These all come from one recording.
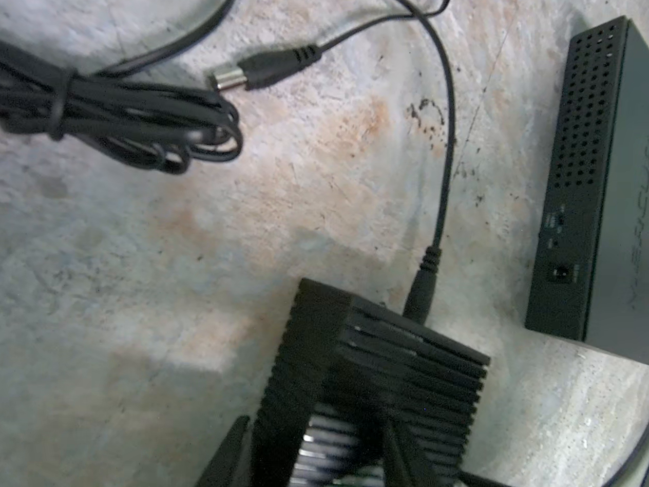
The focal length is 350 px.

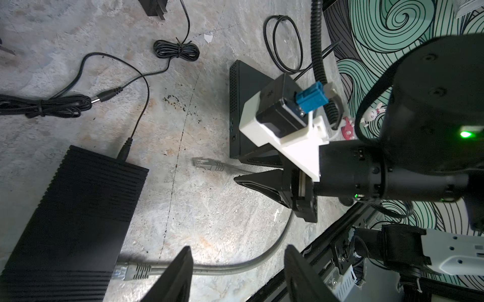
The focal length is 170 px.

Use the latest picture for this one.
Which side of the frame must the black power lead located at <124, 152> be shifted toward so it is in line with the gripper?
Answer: right
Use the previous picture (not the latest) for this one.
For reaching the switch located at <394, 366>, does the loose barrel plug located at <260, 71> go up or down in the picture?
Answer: down
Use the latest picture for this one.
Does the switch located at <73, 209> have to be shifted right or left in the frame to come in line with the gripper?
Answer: right
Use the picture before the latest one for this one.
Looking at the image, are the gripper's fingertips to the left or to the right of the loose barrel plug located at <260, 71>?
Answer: right
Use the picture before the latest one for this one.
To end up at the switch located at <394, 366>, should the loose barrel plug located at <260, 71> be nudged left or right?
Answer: right
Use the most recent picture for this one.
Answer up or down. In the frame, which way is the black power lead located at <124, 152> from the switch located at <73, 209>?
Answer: up
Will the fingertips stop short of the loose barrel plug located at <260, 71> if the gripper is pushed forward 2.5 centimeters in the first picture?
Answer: yes
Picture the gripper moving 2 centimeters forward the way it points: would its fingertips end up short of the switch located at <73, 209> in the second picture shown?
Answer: yes
